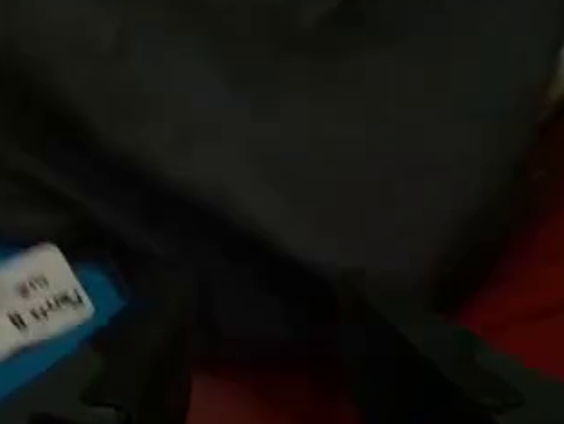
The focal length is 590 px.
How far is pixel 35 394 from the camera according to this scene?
5.9 cm

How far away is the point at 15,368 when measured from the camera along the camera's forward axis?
0.197 metres

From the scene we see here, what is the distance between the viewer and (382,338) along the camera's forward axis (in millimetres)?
85

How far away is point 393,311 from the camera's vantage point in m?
0.086

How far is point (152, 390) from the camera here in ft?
0.214

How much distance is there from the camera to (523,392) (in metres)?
0.065

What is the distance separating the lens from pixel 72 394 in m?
0.059
